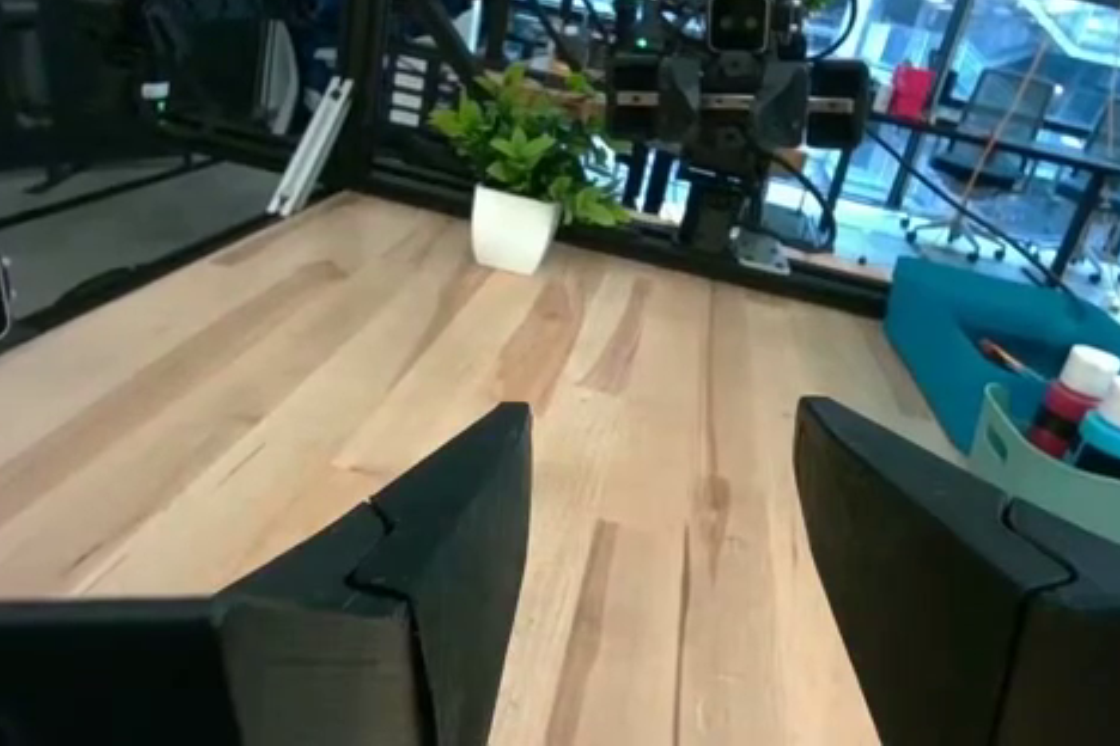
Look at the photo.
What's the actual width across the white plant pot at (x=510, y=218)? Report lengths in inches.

About 2.6 inches, judging by the image.

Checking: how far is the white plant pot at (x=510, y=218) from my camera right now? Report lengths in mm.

Roughly 639 millimeters from the viewpoint.

